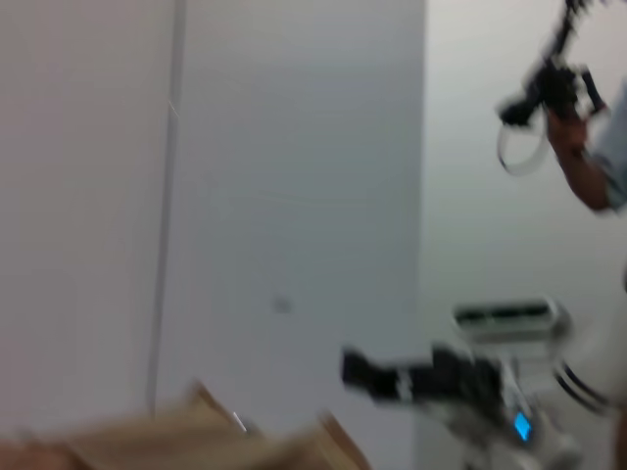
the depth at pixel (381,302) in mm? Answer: 929
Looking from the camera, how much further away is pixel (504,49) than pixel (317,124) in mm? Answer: 451
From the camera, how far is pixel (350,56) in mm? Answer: 980
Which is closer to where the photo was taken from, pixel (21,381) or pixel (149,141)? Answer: pixel (21,381)
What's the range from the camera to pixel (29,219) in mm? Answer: 628
